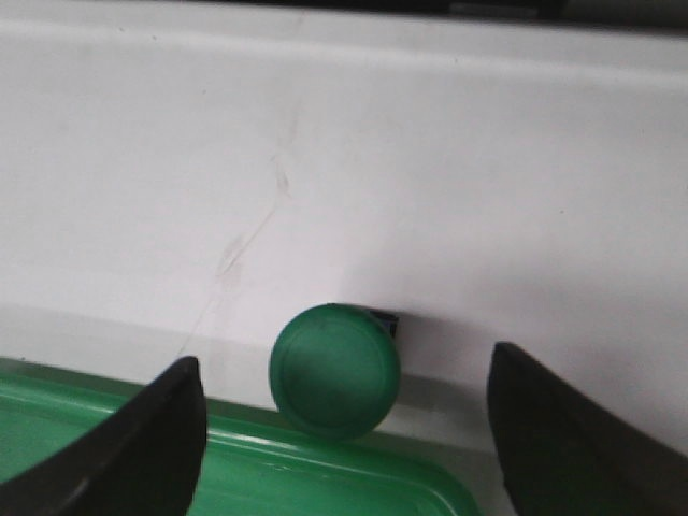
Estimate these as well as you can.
Input: How far are the pincers' tips from the green button?
Output: 39 mm.
